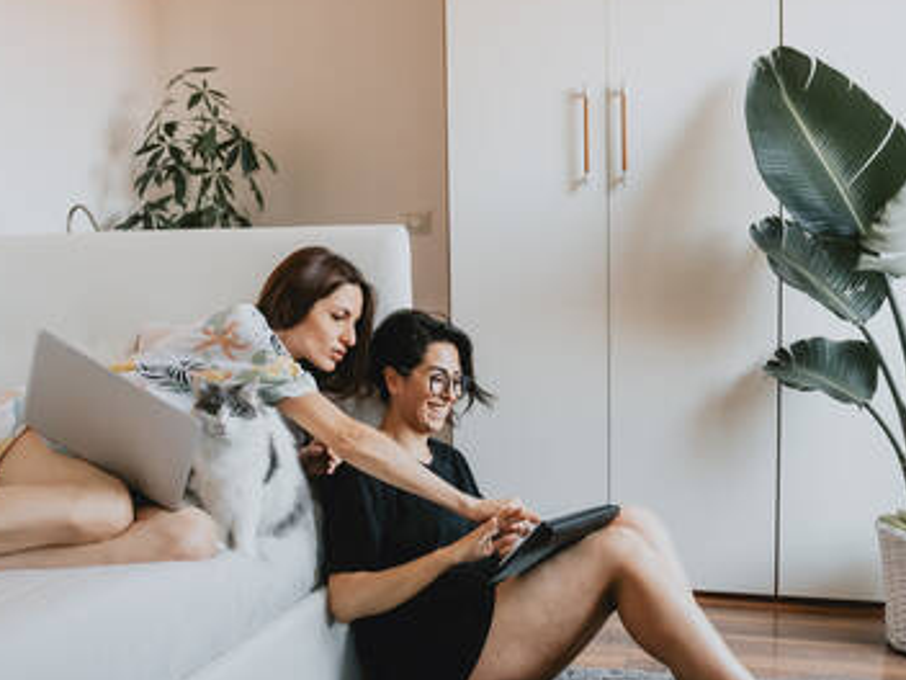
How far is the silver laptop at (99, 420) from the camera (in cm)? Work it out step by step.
Endpoints: (29, 377), (192, 465)
Physical size ~ 29.6 cm
Size in pixels = sqrt((192 - 29)**2 + (465 - 377)**2) = 185 px
Focal length ~ 1080 px
Depth = focal length * physical size / size in pixels = 1080 * 29.6 / 185 = 172.8 cm
